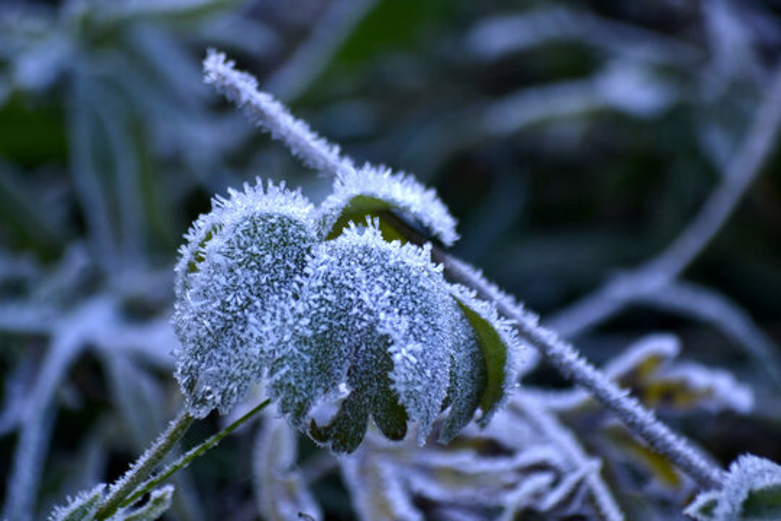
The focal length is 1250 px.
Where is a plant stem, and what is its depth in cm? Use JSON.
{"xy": [486, 290], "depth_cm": 11.7}
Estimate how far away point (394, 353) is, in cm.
10.3
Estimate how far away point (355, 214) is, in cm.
11.3
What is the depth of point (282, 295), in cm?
10.5
